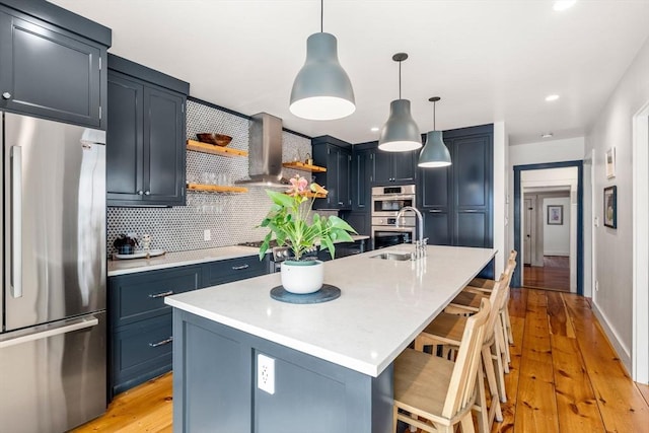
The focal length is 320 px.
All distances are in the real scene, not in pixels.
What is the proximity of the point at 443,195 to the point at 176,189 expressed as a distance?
350cm

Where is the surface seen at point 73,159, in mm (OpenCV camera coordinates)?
(-1438, -325, 1846)

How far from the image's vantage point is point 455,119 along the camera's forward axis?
13.3ft

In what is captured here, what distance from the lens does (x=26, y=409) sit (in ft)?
5.57

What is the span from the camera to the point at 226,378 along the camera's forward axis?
1.28 metres

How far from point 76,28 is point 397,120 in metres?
2.15

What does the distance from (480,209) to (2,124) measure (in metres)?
4.61

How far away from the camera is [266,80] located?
9.44 feet

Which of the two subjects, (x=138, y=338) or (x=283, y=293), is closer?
(x=283, y=293)

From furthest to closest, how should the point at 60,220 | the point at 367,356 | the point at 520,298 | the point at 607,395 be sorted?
the point at 520,298
the point at 607,395
the point at 60,220
the point at 367,356

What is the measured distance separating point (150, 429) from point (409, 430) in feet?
4.90

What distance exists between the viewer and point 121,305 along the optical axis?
2184 mm

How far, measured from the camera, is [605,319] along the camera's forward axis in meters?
3.42

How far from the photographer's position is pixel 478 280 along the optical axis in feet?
10.1

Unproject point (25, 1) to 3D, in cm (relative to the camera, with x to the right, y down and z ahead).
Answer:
(-160, -115, 173)

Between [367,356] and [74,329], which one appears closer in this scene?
[367,356]

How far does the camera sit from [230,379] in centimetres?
126

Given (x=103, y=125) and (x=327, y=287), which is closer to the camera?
(x=327, y=287)

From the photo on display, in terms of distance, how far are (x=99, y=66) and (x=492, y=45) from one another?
2626 millimetres

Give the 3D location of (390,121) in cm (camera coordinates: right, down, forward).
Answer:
(52, -75, 253)

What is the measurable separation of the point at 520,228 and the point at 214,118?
17.1ft

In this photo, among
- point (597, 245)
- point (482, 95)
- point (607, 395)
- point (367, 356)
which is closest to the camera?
point (367, 356)

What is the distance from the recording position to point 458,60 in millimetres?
2494
